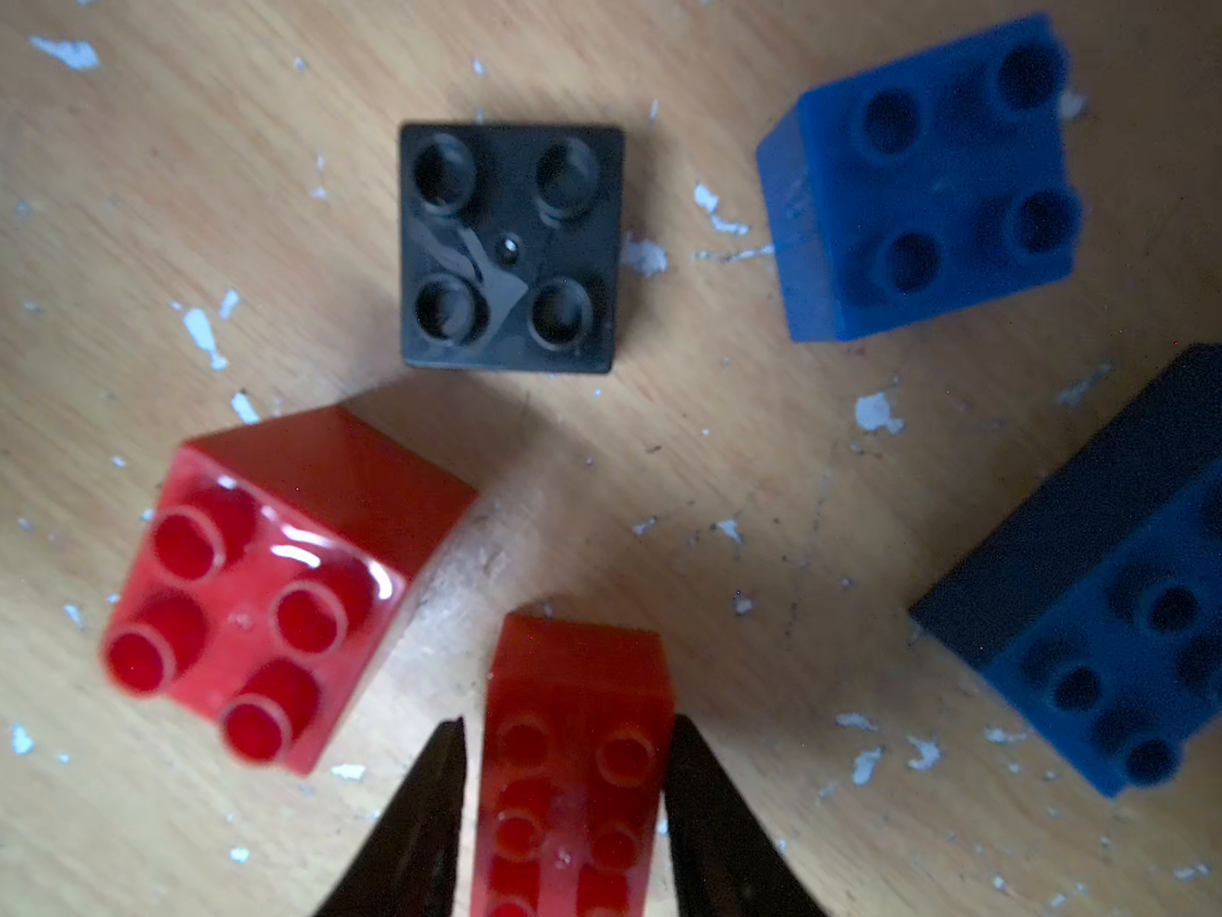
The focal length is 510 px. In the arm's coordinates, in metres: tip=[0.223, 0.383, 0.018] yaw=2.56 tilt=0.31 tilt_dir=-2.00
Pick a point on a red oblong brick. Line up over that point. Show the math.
Red oblong brick: pixel (573, 691)
Going straight down, the gripper lands at: (553, 748)
Gap right in the image: about 0.004 m
Gap up in the image: about 0.018 m
Image right, in the arm's axes = (cos(yaw), sin(yaw)) = (cos(2.56), sin(2.56)) = (-0.836, 0.549)
Image up, in the arm's axes = (-sin(yaw), cos(yaw)) = (-0.549, -0.836)
Move = gap right * image right + gap up * image up = 0.004 * (-0.836, 0.549) + 0.018 * (-0.549, -0.836) = (-0.013, -0.013) m
New position = tip + move = (0.223, 0.383) + (-0.013, -0.013) = (0.210, 0.370) m
Length of the move = sqrt((-0.013)^2 + (-0.013)^2) = 0.018 m
Lined up before the move (within 0.02 m)? 0.018 < 0.02, so yes
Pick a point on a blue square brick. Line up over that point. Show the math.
Blue square brick: pixel (917, 176)
Going straight down, the gripper lands at: (553, 748)
Gap right in the image: about 0.047 m
Gap up in the image: about 0.088 m
Image right, in the arm's axes = (cos(yaw), sin(yaw)) = (cos(2.56), sin(2.56)) = (-0.836, 0.549)
Image up, in the arm's axes = (-sin(yaw), cos(yaw)) = (-0.549, -0.836)
Move = gap right * image right + gap up * image up = 0.047 * (-0.836, 0.549) + 0.088 * (-0.549, -0.836) = (-0.088, -0.048) m
New position = tip + move = (0.223, 0.383) + (-0.088, -0.048) = (0.135, 0.335) m
Length of the move = sqrt((-0.088)^2 + (-0.048)^2) = 0.100 m
Lined up before the move (within 0.02 m)? 0.100 >= 0.02, so no
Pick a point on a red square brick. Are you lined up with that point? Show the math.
Red square brick: pixel (276, 603)
Going straight down, the gripper lands at: (553, 748)
Gap right in the image: about -0.030 m
Gap up in the image: about 0.040 m
Image right, in the arm's axes = (cos(yaw), sin(yaw)) = (cos(2.56), sin(2.56)) = (-0.836, 0.549)
Image up, in the arm's axes = (-sin(yaw), cos(yaw)) = (-0.549, -0.836)
Move = gap right * image right + gap up * image up = -0.030 * (-0.836, 0.549) + 0.040 * (-0.549, -0.836) = (0.003, -0.050) m
New position = tip + move = (0.223, 0.383) + (0.003, -0.050) = (0.226, 0.333) m
Length of the move = sqrt(0.003^2 + (-0.050)^2) = 0.050 m
Lined up (within 0.02 m)? 0.050 >= 0.02, so no
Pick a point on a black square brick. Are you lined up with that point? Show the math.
Black square brick: pixel (513, 246)
Going straight down, the gripper lands at: (553, 748)
Gap right in the image: about -0.006 m
Gap up in the image: about 0.080 m
Image right, in the arm's axes = (cos(yaw), sin(yaw)) = (cos(2.56), sin(2.56)) = (-0.836, 0.549)
Image up, in the arm's axes = (-sin(yaw), cos(yaw)) = (-0.549, -0.836)
Move = gap right * image right + gap up * image up = -0.006 * (-0.836, 0.549) + 0.080 * (-0.549, -0.836) = (-0.039, -0.070) m
New position = tip + move = (0.223, 0.383) + (-0.039, -0.070) = (0.184, 0.313) m
Length of the move = sqrt((-0.039)^2 + (-0.070)^2) = 0.080 m
Lined up (within 0.02 m)? 0.080 >= 0.02, so no
